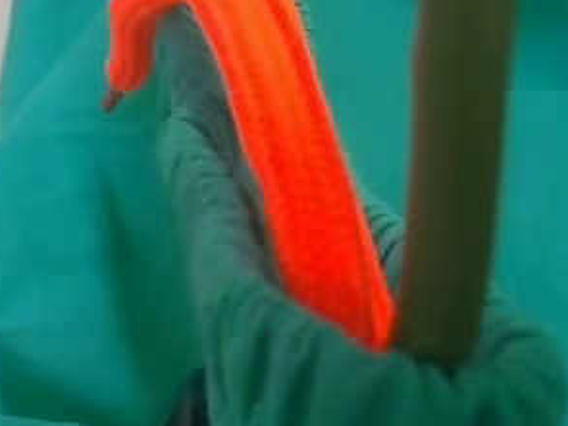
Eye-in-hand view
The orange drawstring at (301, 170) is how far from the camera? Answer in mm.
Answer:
Somewhere near 65 mm.
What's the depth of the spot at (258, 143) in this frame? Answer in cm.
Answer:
About 6.6 cm.
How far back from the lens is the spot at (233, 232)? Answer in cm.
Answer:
Estimated at 6.4 cm.
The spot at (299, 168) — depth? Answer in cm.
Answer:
The depth is 6.5 cm.
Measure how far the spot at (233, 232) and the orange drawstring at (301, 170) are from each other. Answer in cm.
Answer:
Straight line: 0.8 cm.
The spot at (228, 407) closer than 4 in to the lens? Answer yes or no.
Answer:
Yes.
